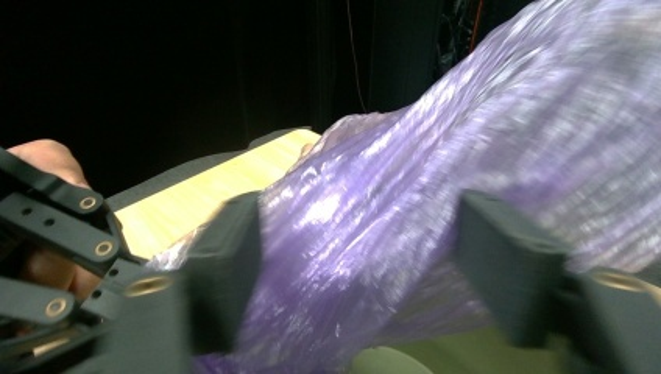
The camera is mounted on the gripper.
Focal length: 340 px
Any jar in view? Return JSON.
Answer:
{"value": false}
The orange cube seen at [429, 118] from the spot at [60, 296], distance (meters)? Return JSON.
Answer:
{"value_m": null}
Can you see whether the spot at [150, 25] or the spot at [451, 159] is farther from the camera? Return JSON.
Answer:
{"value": "spot at [150, 25]"}
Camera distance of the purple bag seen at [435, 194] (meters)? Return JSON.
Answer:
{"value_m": 0.098}
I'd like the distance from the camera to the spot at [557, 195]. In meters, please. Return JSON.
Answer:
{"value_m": 0.101}
